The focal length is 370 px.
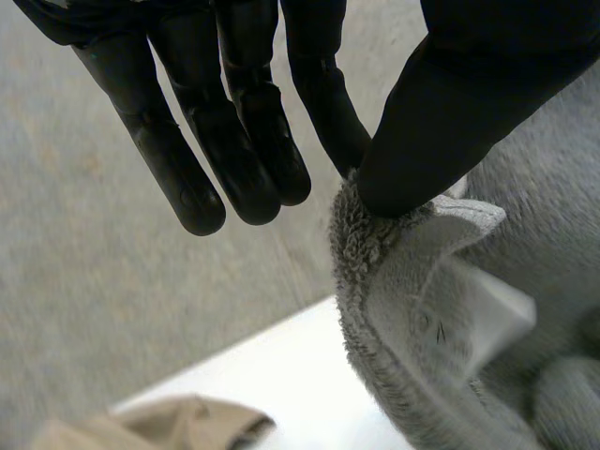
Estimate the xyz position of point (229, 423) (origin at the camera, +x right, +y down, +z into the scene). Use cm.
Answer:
(-7.9, 21.5, 40.2)

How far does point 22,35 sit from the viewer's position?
0.587m

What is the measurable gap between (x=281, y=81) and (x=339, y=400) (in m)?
0.576

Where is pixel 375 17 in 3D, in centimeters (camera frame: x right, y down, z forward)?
(15.8, -44.6, 77.2)

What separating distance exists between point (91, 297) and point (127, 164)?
0.240 meters

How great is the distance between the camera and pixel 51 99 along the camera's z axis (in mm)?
603

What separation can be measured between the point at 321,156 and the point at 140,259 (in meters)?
0.396

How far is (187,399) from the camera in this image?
432 millimetres

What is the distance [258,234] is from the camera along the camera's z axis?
0.717m

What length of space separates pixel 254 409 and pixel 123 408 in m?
0.335

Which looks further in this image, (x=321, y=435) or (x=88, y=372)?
(x=88, y=372)

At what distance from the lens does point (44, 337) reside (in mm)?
615

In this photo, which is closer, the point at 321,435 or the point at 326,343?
the point at 321,435

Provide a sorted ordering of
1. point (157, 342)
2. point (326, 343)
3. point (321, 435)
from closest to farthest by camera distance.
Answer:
point (321, 435) < point (326, 343) < point (157, 342)

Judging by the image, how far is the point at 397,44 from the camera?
79.1 cm

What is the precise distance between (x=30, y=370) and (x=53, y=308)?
109 mm

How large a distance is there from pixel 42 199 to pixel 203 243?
0.272 metres

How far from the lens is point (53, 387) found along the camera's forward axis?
622 millimetres

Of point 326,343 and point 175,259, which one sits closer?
point 326,343

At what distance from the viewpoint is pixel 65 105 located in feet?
1.998

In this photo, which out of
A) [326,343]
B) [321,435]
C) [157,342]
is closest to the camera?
[321,435]

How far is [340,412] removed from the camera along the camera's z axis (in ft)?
1.314

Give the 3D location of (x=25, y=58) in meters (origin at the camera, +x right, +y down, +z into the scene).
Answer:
(-0.444, -0.274, 0.590)
